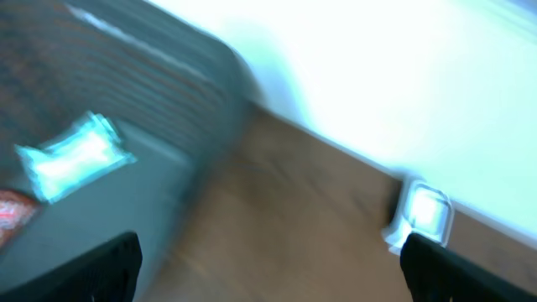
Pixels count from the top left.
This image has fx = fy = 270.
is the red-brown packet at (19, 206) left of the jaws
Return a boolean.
true
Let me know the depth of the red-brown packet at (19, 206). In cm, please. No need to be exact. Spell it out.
thirty-seven centimetres
